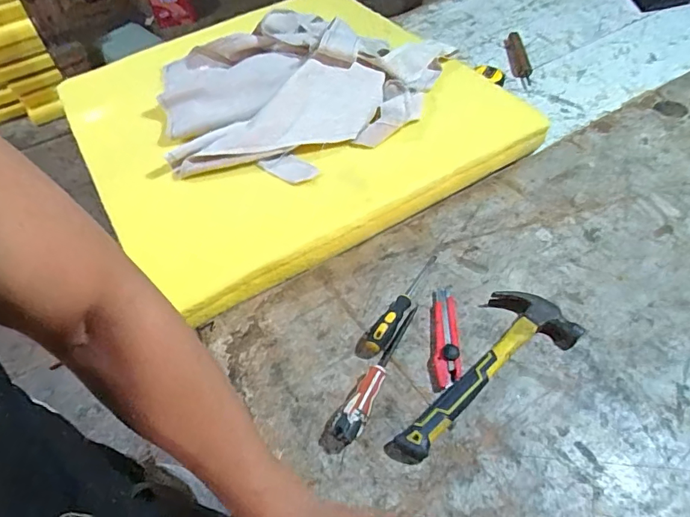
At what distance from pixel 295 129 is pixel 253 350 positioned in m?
0.383

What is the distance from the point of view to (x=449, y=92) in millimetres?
875

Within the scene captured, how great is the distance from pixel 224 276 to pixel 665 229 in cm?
69.1

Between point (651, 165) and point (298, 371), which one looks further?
point (651, 165)

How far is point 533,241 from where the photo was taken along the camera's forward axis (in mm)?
716

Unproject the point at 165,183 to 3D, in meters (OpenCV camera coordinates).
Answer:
(-0.303, -0.127, 0.792)

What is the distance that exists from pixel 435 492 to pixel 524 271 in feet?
1.106

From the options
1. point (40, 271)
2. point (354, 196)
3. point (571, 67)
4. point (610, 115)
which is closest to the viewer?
point (40, 271)

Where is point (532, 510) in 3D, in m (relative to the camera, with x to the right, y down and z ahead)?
(0.197, 0.264, 0.492)

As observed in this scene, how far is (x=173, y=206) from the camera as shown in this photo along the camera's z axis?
2.579ft

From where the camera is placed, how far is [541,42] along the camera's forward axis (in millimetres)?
1062

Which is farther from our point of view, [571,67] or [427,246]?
[571,67]

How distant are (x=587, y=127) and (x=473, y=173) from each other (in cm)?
26.7

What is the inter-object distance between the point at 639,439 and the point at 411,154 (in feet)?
1.649

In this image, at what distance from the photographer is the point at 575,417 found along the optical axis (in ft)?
1.794

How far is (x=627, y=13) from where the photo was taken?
112.2 centimetres

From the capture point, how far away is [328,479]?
51.9 centimetres

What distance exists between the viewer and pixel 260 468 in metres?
0.384

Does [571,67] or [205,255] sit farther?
[571,67]

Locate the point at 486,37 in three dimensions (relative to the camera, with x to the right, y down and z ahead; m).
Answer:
(0.330, -0.514, 1.091)

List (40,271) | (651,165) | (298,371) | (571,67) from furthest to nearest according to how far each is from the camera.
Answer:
(571,67) > (651,165) > (298,371) > (40,271)

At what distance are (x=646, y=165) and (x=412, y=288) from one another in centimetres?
48.1

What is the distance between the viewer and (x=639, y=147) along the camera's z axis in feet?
2.705
